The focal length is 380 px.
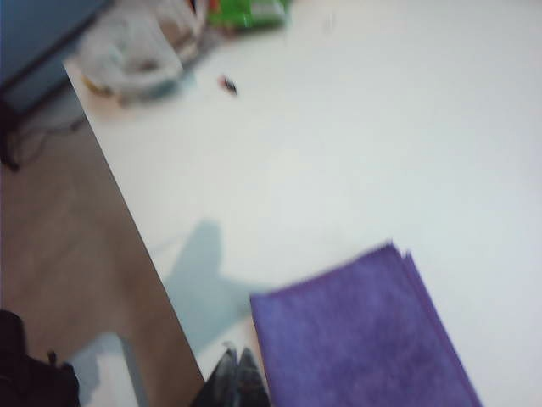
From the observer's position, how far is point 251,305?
0.354 meters

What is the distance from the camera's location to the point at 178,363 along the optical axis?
1244 millimetres

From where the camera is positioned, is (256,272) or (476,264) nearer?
(476,264)

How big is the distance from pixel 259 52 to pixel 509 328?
0.517m

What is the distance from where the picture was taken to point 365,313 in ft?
1.077

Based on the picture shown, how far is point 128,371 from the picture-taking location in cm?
41.9

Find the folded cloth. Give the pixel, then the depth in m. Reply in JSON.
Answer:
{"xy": [365, 340], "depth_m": 0.317}

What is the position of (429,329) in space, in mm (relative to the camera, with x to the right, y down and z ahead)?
(121, 96, 294)

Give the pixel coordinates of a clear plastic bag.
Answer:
(136, 51)

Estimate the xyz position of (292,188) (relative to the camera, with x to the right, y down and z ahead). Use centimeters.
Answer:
(2.5, -1.7, 45.0)

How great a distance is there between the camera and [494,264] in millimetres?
321

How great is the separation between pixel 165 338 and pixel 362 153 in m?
1.106

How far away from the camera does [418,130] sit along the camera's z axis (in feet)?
1.386

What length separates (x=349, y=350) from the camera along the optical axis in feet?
1.043

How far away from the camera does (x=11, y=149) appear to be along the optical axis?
101.31 inches

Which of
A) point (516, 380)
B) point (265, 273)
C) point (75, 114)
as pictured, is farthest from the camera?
point (75, 114)

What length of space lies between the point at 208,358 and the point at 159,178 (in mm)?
280

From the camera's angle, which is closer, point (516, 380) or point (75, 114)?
point (516, 380)

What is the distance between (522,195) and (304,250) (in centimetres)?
20.5
